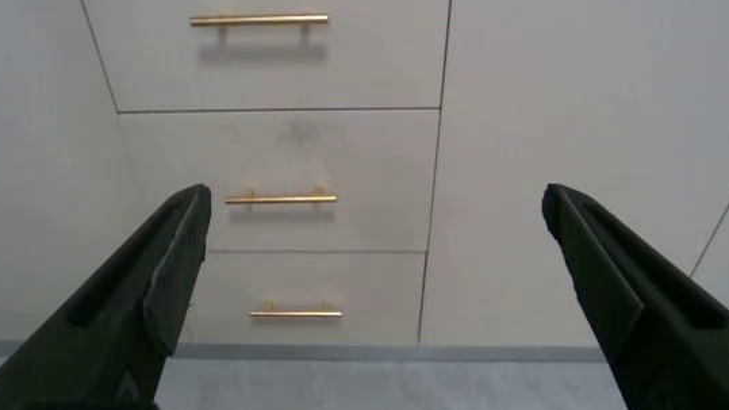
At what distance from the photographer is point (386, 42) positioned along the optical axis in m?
0.487

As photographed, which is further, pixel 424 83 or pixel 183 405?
pixel 183 405

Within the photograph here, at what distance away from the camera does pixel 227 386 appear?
80.2cm

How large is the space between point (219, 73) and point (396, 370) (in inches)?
23.71

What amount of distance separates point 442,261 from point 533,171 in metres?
0.185

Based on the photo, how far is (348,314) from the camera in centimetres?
73.5

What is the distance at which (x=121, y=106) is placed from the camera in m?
0.525

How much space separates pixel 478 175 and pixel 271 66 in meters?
0.292

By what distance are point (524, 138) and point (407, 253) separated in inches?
9.01

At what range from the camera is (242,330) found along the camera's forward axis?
76.3cm

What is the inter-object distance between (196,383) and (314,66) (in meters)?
0.630

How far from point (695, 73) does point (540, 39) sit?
0.183 meters

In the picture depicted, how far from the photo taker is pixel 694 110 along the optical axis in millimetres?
531

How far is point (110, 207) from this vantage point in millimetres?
614

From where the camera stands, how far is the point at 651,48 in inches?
19.28

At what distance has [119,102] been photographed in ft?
1.715

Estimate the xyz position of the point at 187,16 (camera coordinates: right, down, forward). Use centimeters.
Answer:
(-19.0, -20.2, 46.8)

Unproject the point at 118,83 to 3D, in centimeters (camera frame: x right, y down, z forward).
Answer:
(-29.0, -14.3, 50.8)

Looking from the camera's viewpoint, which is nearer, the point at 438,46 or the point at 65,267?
the point at 438,46

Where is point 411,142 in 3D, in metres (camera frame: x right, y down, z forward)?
(0.058, -0.077, 0.555)
